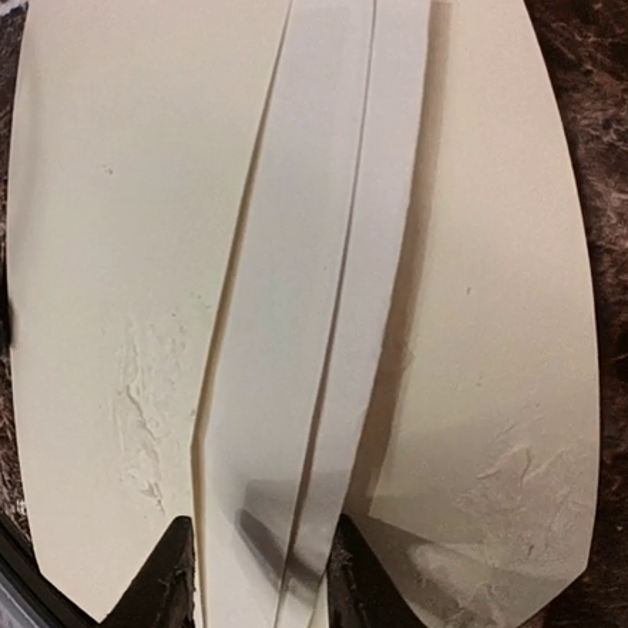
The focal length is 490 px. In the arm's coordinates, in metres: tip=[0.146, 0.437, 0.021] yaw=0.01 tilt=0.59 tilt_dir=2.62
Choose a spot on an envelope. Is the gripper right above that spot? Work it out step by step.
Envelope: at (147, 66)
Spot straight below the gripper: (274, 522)
Error right in the picture: about -0.033 m
Error up in the picture: about 0.099 m
Picture right, in the arm's axes = (cos(yaw), sin(yaw)) = (cos(0.01), sin(0.01)) = (1.000, 0.010)
Picture up, in the arm's axes = (-sin(yaw), cos(yaw)) = (-0.010, 1.000)
Move = error right * picture right + error up * picture up = -0.033 * (1.000, 0.010) + 0.099 * (-0.010, 1.000) = (-0.034, 0.099) m
New position = tip + move = (0.146, 0.437) + (-0.034, 0.099) = (0.112, 0.536) m
Length of the move = sqrt((-0.034)^2 + 0.099^2) = 0.105 m
Lined up (within 0.02 m)? 0.105 >= 0.02, so no
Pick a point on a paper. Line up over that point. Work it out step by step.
Paper: at (264, 393)
Spot straight below the gripper: (274, 522)
Error right in the picture: about -0.003 m
Error up in the picture: about 0.030 m
Picture right, in the arm's axes = (cos(yaw), sin(yaw)) = (cos(0.01), sin(0.01)) = (1.000, 0.010)
Picture up, in the arm's axes = (-sin(yaw), cos(yaw)) = (-0.010, 1.000)
Move = error right * picture right + error up * picture up = -0.003 * (1.000, 0.010) + 0.030 * (-0.010, 1.000) = (-0.003, 0.030) m
New position = tip + move = (0.146, 0.437) + (-0.003, 0.030) = (0.143, 0.467) m
Length of the move = sqrt((-0.003)^2 + 0.030^2) = 0.030 m
Lined up already (within 0.02 m)? 0.030 >= 0.02, so no
